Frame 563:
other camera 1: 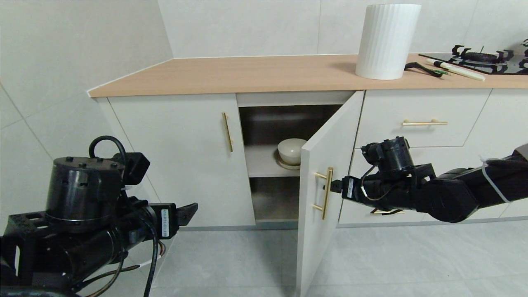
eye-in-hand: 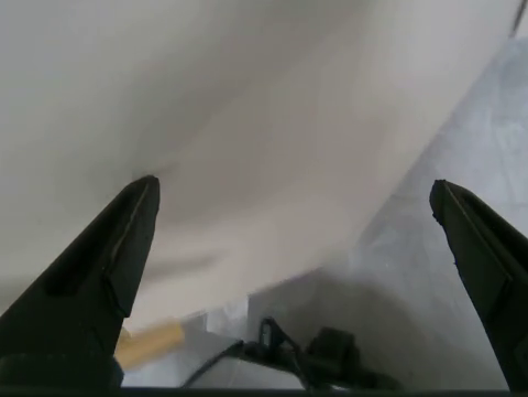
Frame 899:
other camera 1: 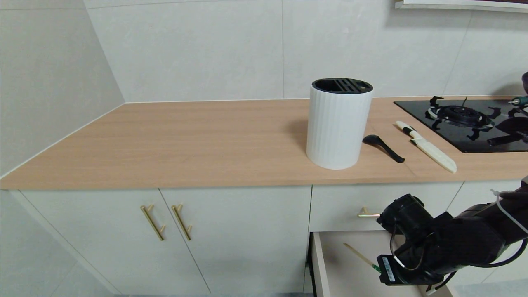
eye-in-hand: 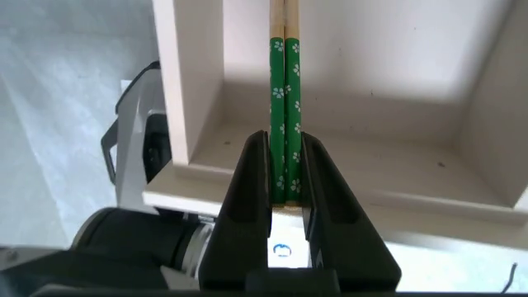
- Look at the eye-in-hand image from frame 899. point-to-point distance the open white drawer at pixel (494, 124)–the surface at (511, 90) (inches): 1.5
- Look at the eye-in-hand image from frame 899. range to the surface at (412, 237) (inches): 9.7
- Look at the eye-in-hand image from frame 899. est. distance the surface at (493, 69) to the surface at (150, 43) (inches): 29.6
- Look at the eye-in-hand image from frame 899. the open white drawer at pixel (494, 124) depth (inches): 11.2
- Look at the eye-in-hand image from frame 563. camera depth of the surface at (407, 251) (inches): 25.3
